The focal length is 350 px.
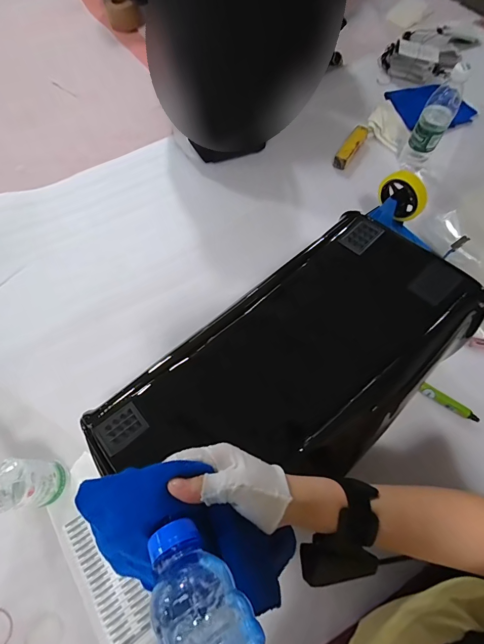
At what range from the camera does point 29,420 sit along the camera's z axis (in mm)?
633

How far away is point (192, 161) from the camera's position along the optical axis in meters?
0.855

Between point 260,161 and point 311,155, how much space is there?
0.410ft

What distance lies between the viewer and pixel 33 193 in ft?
2.793

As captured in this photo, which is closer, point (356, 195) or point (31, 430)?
point (31, 430)

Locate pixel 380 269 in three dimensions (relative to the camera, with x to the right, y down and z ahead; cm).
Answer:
(17.7, -6.8, 44.3)

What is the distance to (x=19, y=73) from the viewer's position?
1.069 meters

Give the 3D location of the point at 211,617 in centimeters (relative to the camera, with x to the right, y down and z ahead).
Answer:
(-2.1, 19.9, 23.2)

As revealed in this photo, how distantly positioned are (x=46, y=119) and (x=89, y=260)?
498mm

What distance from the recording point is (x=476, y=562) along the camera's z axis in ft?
0.994

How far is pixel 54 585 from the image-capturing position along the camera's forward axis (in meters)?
0.542

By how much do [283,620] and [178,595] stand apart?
0.368 m

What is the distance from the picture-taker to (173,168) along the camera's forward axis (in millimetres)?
858

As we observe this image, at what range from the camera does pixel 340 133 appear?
87.6 cm

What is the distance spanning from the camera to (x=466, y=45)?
1.055m

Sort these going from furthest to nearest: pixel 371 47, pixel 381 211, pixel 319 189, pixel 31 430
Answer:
1. pixel 371 47
2. pixel 319 189
3. pixel 381 211
4. pixel 31 430

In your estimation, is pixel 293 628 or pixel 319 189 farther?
pixel 319 189

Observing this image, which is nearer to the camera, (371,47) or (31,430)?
(31,430)

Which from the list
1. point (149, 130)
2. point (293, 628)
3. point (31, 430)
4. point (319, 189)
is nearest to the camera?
point (293, 628)

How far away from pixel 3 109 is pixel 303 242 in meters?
0.958

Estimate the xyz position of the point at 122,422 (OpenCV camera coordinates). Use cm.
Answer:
(-13.5, 11.3, 38.9)

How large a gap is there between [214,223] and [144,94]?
0.490 metres

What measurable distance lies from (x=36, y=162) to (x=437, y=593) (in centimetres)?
117.3
